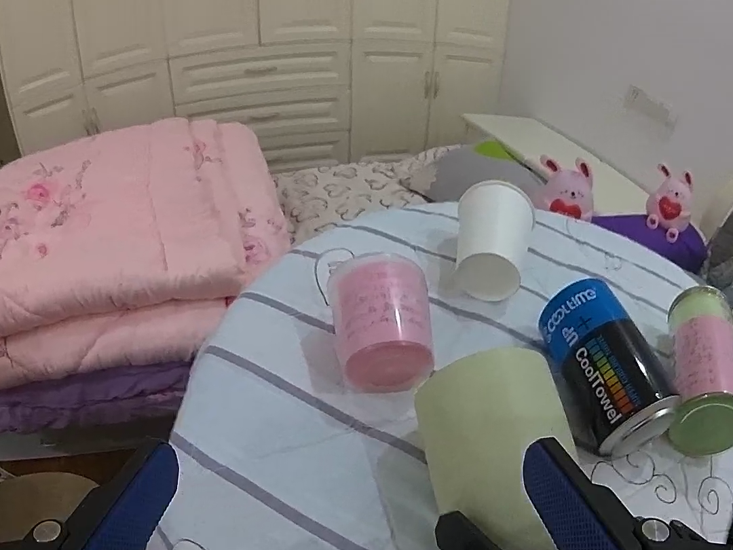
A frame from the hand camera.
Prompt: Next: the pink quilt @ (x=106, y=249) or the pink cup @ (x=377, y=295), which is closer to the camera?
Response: It looks like the pink cup is nearer.

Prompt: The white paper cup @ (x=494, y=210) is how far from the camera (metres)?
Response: The camera is 0.317 metres from the white paper cup @ (x=494, y=210).

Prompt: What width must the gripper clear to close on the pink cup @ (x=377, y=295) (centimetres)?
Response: Best guess: 5.8 centimetres.

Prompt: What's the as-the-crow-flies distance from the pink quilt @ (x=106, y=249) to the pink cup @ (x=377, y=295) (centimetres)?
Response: It's about 62.0 centimetres.

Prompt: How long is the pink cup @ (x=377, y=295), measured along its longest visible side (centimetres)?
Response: Somewhere around 8.5 centimetres.

